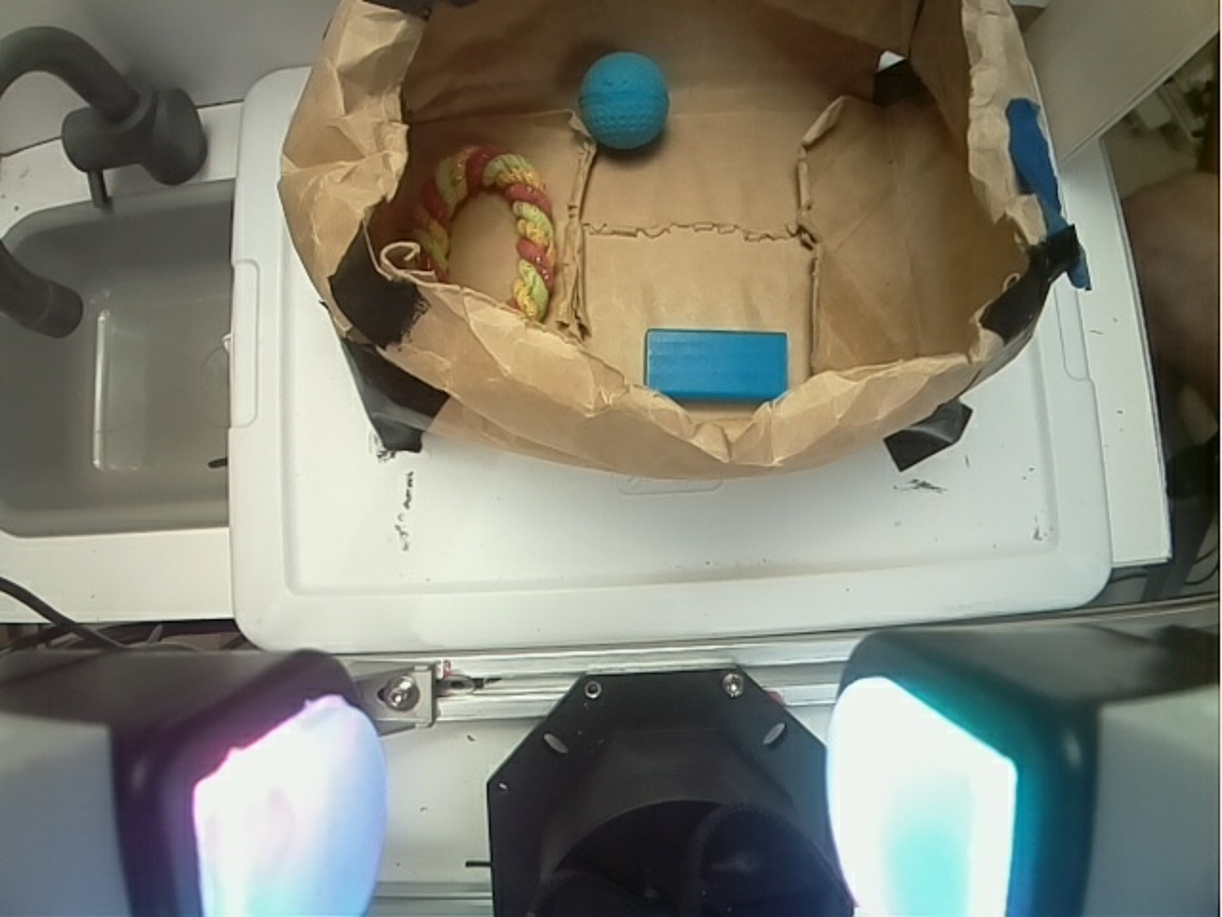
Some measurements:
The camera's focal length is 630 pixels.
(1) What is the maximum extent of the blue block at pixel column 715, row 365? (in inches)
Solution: 2.5 in
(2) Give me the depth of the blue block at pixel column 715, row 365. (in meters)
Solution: 0.278 m
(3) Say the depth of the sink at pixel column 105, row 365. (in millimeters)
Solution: 343 mm
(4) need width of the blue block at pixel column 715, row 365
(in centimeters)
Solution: 3.2 cm
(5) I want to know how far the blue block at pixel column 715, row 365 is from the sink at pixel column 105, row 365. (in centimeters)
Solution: 33.7 cm
